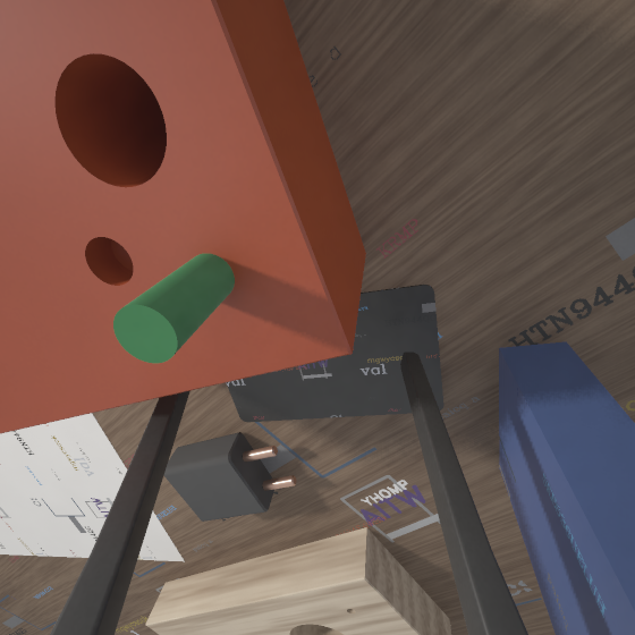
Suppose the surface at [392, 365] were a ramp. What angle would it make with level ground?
Approx. 0°
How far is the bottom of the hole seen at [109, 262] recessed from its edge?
Approx. 0.7 centimeters
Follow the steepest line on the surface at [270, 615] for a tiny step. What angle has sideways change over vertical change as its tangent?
Approx. 90°
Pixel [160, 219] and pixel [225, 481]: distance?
Approx. 13.2 centimeters
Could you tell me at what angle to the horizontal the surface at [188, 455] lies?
Approx. 90°
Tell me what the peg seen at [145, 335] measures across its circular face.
Approx. 0.9 centimeters
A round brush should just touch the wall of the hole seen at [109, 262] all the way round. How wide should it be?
Approx. 0.9 centimeters
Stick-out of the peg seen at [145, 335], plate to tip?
Approx. 2.0 centimeters
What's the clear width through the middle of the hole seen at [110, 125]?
Approx. 1.8 centimeters
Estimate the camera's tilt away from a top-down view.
Approx. 29°
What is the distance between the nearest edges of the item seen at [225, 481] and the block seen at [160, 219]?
Approx. 6.1 centimeters
